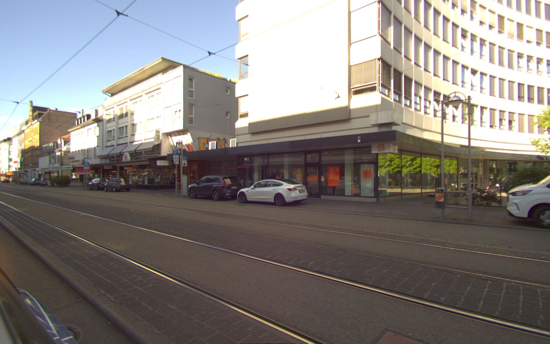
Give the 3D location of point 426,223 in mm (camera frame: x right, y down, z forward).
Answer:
(5013, 1642, 9212)

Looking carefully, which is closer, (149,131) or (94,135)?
(149,131)

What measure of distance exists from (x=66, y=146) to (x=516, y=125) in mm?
77799

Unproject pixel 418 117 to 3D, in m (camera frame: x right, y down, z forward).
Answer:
(10.57, -3.73, 20.41)

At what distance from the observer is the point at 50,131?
78.1m

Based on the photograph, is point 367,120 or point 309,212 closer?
point 309,212

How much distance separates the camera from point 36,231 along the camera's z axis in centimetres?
735

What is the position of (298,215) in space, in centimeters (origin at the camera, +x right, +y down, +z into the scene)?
(109, 170, 1140)

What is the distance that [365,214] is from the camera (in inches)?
465

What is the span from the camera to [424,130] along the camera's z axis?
21.2 metres

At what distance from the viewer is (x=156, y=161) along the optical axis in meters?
29.4

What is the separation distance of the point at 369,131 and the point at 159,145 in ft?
86.5

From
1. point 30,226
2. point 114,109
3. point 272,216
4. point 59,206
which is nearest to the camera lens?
point 30,226

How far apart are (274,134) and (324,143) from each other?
5982 millimetres

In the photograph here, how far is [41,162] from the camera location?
2911 inches

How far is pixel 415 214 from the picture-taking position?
1123 cm

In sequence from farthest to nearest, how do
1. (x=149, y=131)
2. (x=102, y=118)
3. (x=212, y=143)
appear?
(x=102, y=118)
(x=149, y=131)
(x=212, y=143)

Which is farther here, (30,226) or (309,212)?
(309,212)

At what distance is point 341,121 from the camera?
697 inches

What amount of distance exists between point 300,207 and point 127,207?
26.4 feet

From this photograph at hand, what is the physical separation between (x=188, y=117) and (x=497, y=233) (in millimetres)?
27649

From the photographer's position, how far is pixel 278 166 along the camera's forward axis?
25.5 metres

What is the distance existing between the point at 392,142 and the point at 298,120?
22.4 ft
